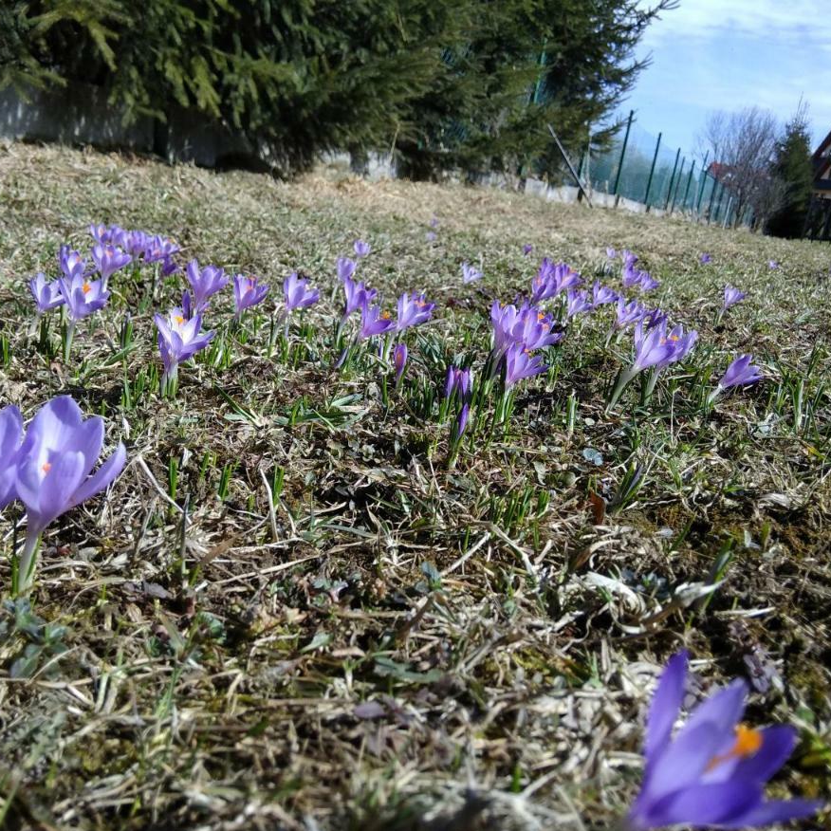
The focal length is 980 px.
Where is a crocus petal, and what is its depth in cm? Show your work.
Position in the image: (666, 705)
Edge pixels: (649, 763), (682, 650)
Size in pixels = √((682 - 649)² + (763 - 650)²) = 118 px
Real size ≈ 3.3 cm
Distance from the camera = focal length · real size / size in pixels = 980 · 3.3 / 118 = 27.4 cm
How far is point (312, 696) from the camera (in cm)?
38.9
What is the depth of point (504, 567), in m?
0.49
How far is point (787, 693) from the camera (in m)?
0.41
